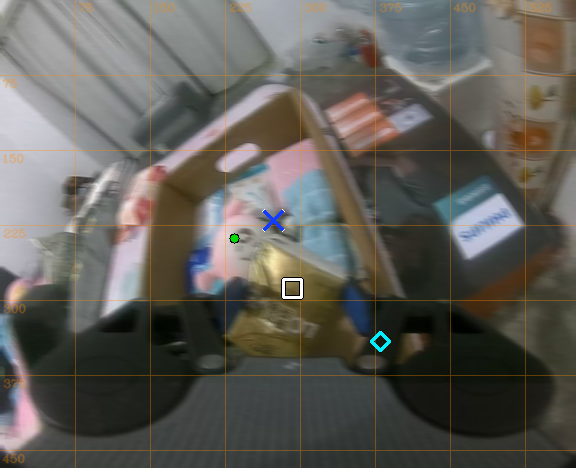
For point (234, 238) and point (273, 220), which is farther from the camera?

In terms of distance to the camera, between point (234, 238) and point (273, 220) the larger belongs to point (273, 220).

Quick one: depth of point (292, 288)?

The distance between the lens and point (292, 288) is 0.124 meters.

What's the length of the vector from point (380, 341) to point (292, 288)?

In the real scene, point (380, 341) and point (292, 288) are separated by 0.063 meters, point to point.

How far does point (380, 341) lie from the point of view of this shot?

The depth of point (380, 341) is 0.066 meters.

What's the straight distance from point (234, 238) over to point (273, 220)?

The straight-line distance between point (234, 238) and point (273, 220) is 0.070 meters.

